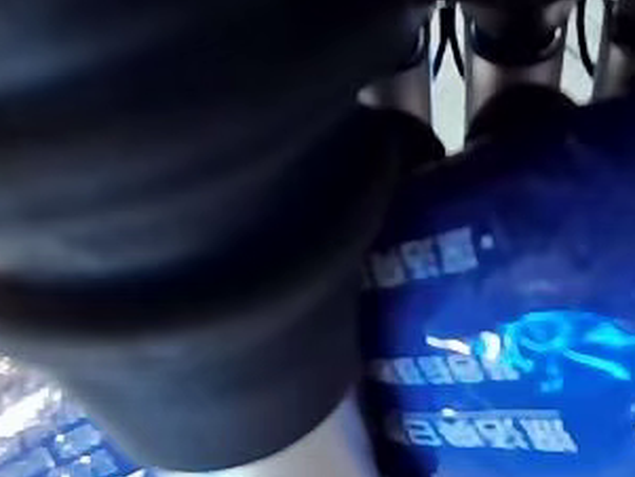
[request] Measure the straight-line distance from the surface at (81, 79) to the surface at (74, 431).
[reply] Approximately 10.0 centimeters.
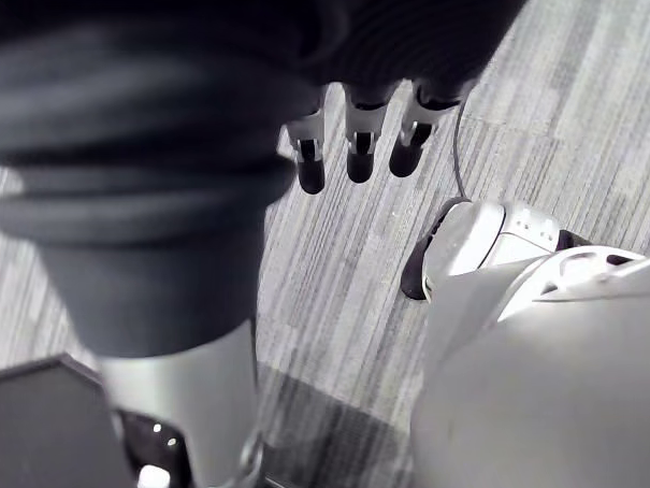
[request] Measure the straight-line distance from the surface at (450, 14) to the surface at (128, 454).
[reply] Approximately 10.4 centimeters.
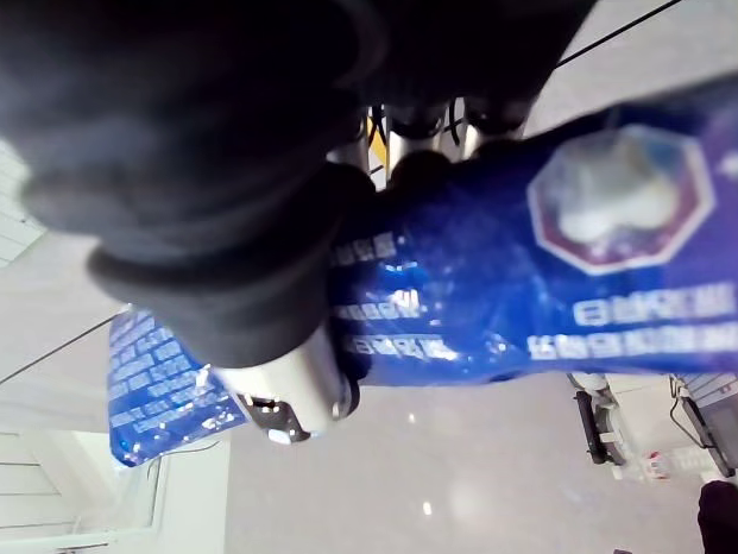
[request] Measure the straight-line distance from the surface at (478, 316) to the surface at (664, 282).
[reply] Approximately 3.4 centimeters.
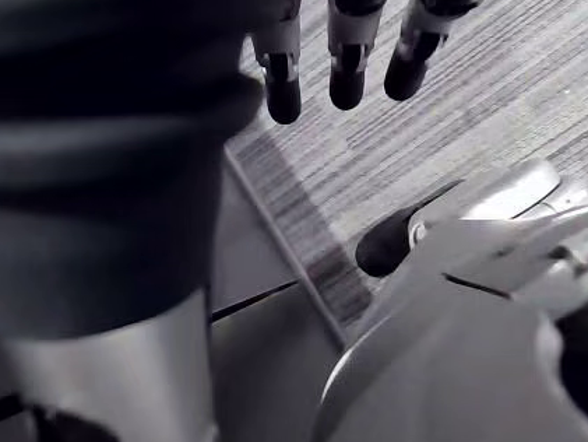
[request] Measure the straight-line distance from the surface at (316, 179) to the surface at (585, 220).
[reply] Approximately 50.3 centimeters.
